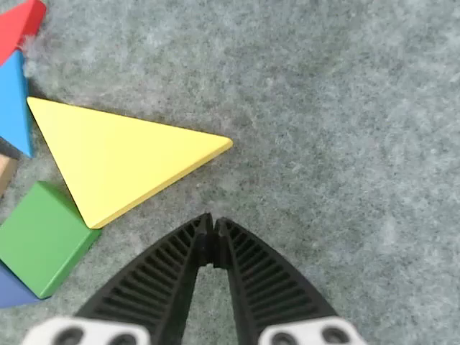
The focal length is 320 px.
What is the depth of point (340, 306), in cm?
13.0
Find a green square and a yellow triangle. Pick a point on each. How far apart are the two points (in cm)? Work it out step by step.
Green square: pixel (43, 241), depth ≈ 13.5 cm
Yellow triangle: pixel (122, 164), depth ≈ 13.5 cm
Offset across the image ≈ 4.6 cm
Depth offset = 13.5 − 13.5 = 0.0 cm
Total distance = √(offset across the image² + depth offset²) = √(4.6² + 0.0²) = 4.6 cm
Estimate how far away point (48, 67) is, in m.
0.153
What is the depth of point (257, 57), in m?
0.146
